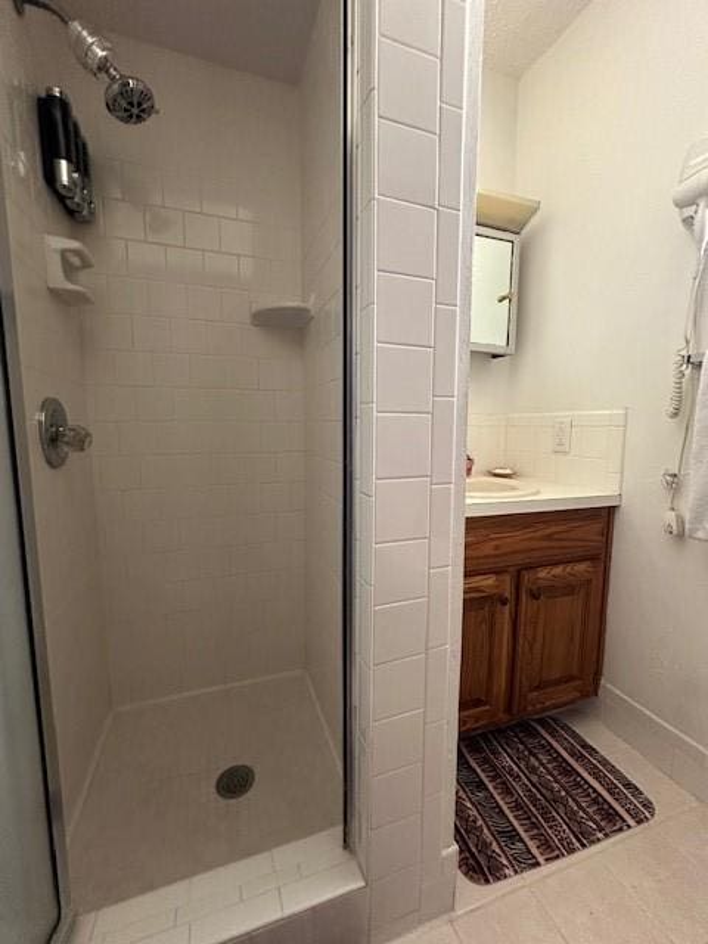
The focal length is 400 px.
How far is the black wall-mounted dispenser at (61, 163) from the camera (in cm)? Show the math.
Edges: (57, 87), (72, 220)
Actual size ≈ 34.5 cm
Size in the image = √((72 - 57)² + (220 - 87)²) = 134 px
Depth = focal length · actual size / size in the image = 400 · 34.5 / 134 = 103.0 cm
